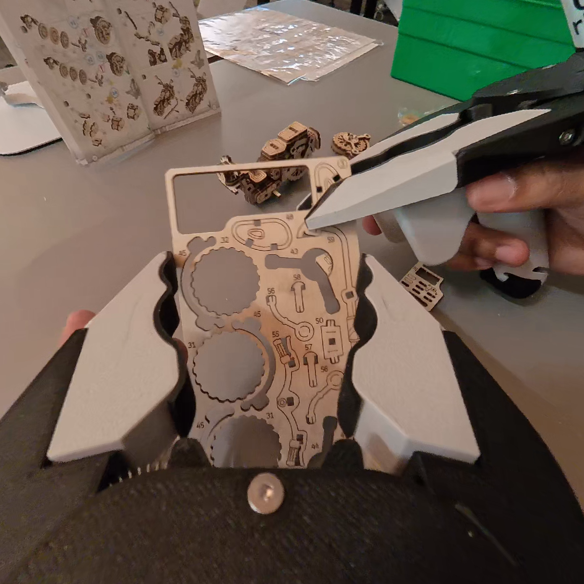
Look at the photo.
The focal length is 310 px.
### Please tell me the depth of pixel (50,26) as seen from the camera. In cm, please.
22.6

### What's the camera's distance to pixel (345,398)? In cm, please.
8.0

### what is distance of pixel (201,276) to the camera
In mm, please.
143

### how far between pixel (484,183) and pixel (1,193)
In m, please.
0.377

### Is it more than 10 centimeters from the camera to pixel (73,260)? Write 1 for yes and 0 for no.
1

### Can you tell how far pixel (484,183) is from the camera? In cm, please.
14.1

